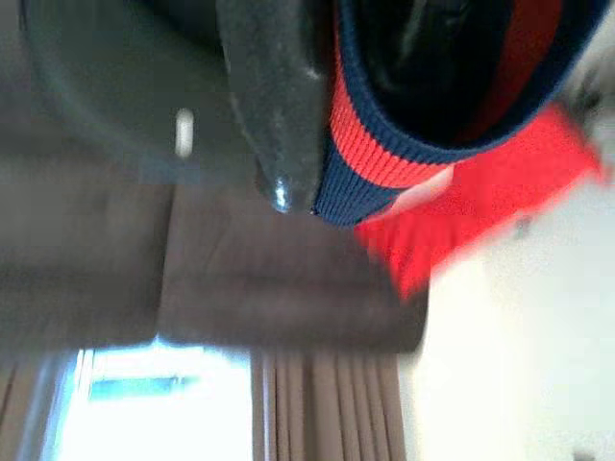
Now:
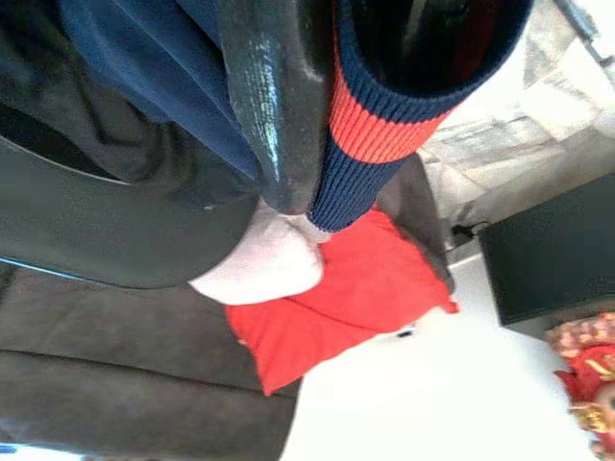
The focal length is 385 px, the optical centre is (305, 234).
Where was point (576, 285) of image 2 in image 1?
out of view
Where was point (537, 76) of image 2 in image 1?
out of view
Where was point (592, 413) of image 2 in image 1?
out of view
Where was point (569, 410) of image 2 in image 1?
out of view
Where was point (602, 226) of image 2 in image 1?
out of view
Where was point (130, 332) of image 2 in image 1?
[273, 249]
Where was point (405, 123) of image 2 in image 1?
on the gripper
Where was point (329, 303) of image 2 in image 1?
[464, 195]
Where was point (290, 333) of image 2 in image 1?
[423, 232]
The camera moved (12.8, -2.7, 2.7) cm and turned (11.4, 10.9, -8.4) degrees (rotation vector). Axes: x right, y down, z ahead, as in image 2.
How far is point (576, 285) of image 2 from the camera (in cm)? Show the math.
In image 1: out of view, so can't triangulate
Depth by eye ≈ 94.5 cm
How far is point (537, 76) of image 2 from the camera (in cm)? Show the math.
In image 1: out of view, so can't triangulate
Depth by eye ≈ 96.1 cm
